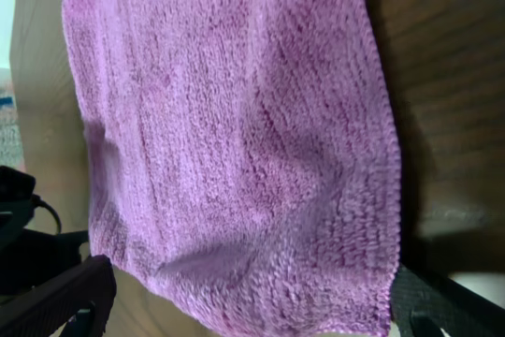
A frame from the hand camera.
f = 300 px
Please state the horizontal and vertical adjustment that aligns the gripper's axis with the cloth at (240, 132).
0.4 centimeters to the left and 2.9 centimeters up.
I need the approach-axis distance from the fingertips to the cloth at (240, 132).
Approx. 5.8 centimeters.
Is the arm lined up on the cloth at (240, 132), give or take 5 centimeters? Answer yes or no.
Yes.
